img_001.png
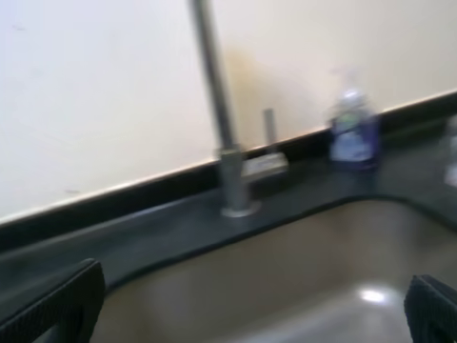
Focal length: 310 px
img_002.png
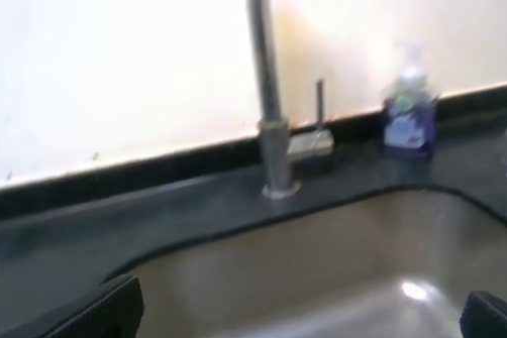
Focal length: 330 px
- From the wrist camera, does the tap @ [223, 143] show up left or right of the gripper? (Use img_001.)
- I'm going with left.
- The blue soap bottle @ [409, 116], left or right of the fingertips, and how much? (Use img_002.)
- 0.145 m right, approximately.
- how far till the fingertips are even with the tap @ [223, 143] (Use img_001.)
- Around 0.305 m forward.
